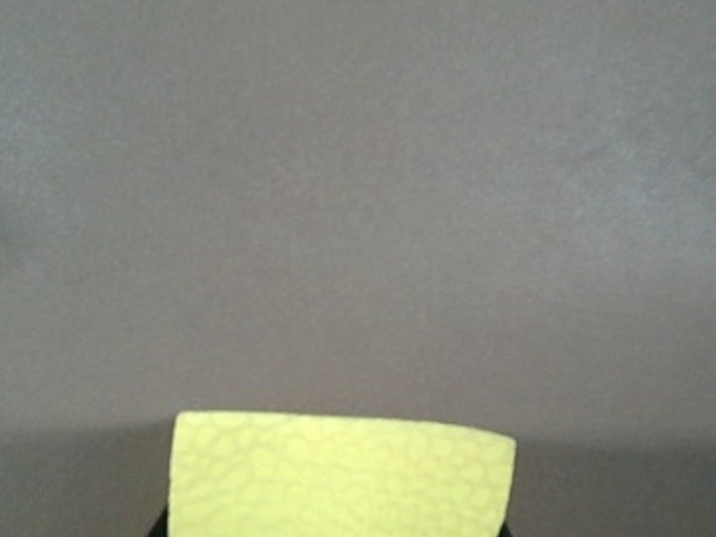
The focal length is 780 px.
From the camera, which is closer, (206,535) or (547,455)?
(206,535)

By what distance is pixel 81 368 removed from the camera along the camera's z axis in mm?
187

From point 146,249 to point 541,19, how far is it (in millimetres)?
116

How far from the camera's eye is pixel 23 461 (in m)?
0.18

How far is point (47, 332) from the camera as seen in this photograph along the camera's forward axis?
0.612 ft

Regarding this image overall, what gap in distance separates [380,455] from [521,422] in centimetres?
7.0

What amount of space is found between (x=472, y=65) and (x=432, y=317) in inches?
2.57

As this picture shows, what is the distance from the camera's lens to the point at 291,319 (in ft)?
0.63

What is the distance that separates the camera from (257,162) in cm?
19.3

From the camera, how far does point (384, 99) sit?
0.20 m

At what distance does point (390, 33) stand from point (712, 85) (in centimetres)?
8.7

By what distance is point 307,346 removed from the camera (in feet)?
0.63

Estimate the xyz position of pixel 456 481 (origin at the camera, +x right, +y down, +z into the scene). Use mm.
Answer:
(17, 37, 135)

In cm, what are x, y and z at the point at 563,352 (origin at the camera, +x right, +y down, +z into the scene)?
(5.2, 2.1, 19.6)

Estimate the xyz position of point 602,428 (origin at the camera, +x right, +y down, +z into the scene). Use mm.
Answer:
(62, 41, 196)

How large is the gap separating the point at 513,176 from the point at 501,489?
8.9 cm

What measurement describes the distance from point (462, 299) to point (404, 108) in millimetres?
50

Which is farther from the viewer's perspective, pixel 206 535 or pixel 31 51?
pixel 31 51

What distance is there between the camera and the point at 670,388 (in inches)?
7.80

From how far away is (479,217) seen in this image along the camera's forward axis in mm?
197

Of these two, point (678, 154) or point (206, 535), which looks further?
point (678, 154)
